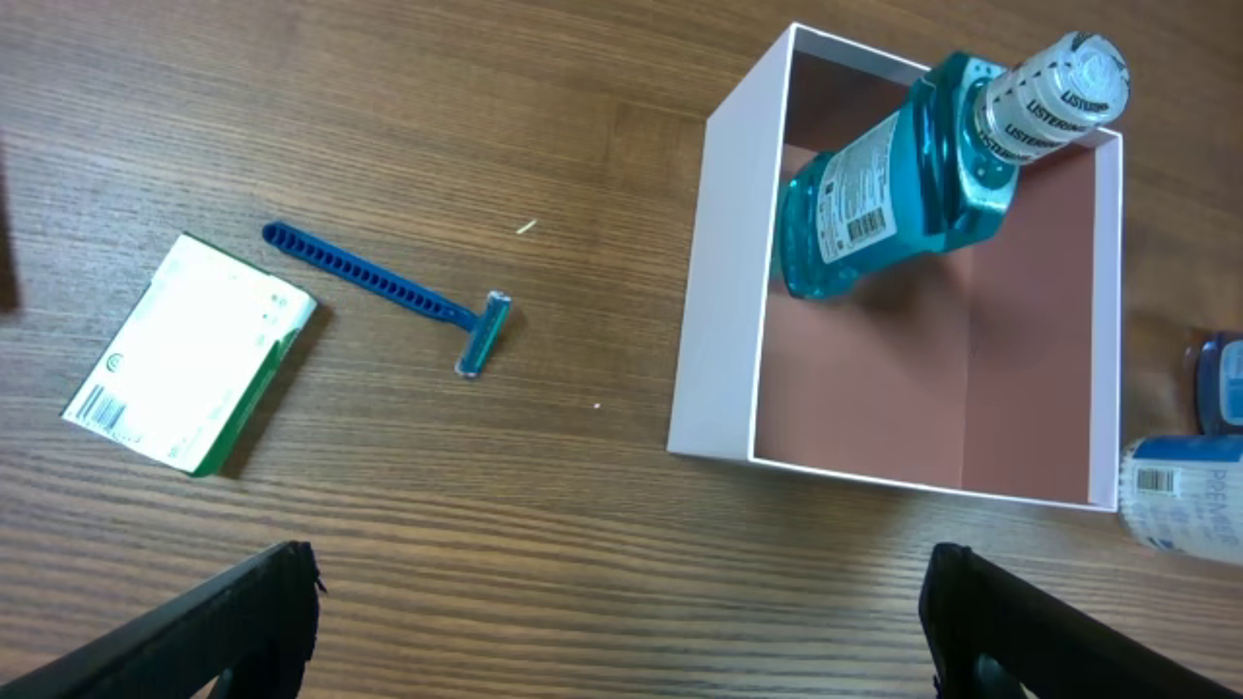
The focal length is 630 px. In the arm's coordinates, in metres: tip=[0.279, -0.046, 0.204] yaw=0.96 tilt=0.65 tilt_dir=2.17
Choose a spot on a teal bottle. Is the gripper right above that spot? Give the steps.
Teal bottle: at (890, 200)
Where the gripper would land: (501, 482)
Offset right in the picture ≈ 0.149 m
Offset up in the picture ≈ 0.120 m
Picture right, in the arm's axes = (cos(yaw), sin(yaw)) = (cos(0.96), sin(0.96)) = (0.574, 0.819)
Picture up, in the arm's axes = (-sin(yaw), cos(yaw)) = (-0.819, 0.574)
Move = offset right × picture right + offset up × picture up = 0.149 × (0.574, 0.819) + 0.120 × (-0.819, 0.574) = (-0.013, 0.191) m
Goal = tip + move = (0.279, -0.046) + (-0.013, 0.191) = (0.266, 0.145) m
Length of the move = √((-0.013)² + 0.191²) = 0.191 m
Lined up (within 0.02 m)? 0.191 ≥ 0.02, so no
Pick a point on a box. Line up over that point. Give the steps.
Box: at (169, 391)
Where the gripper would land: (501, 482)
Offset right in the picture ≈ -0.135 m
Offset up in the picture ≈ 0.038 m
Picture right, in the arm's axes = (cos(yaw), sin(yaw)) = (cos(0.96), sin(0.96)) = (0.574, 0.819)
Picture up, in the arm's axes = (-sin(yaw), cos(yaw)) = (-0.819, 0.574)
Move = offset right × picture right + offset up × picture up = -0.135 × (0.574, 0.819) + 0.038 × (-0.819, 0.574) = (-0.109, -0.089) m
Goal = tip + move = (0.279, -0.046) + (-0.109, -0.089) = (0.170, -0.135) m
Length of the move = √((-0.109)² + (-0.089)²) = 0.141 m
Lined up before the move (within 0.02 m)? 0.141 ≥ 0.02, so no
